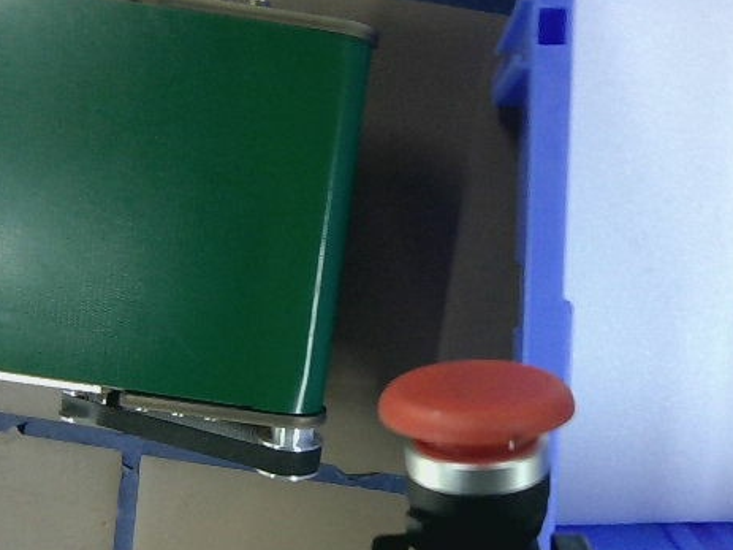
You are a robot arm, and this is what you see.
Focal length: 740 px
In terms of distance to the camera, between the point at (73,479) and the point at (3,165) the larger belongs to the point at (73,479).
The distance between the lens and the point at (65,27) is 29.1 cm.
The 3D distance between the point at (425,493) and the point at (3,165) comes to 23.2 cm.
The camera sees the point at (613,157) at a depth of 31.5 cm.
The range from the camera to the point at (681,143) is 31.3 cm.
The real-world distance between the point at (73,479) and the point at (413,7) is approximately 29.0 cm.
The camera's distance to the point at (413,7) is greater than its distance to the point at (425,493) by 20.2 cm.
